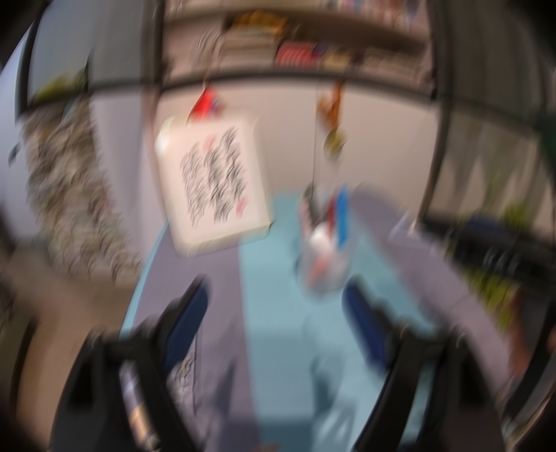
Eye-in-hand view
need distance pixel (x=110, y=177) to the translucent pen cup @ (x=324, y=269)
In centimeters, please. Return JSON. {"result_cm": 75.5}
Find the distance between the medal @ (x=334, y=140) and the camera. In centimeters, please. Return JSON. {"result_cm": 63.6}
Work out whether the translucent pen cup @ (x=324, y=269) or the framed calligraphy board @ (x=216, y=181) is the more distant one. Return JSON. {"result": "framed calligraphy board"}
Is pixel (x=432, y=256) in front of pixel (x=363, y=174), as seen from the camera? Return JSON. {"result": true}
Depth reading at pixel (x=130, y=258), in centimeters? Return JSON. {"result_cm": 86.5}
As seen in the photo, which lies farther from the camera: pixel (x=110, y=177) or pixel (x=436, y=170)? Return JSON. {"result": "pixel (x=436, y=170)"}
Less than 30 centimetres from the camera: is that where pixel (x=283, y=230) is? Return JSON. {"result": false}
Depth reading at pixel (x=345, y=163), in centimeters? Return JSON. {"result_cm": 70.0}
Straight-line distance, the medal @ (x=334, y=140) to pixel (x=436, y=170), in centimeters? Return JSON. {"result_cm": 53.4}
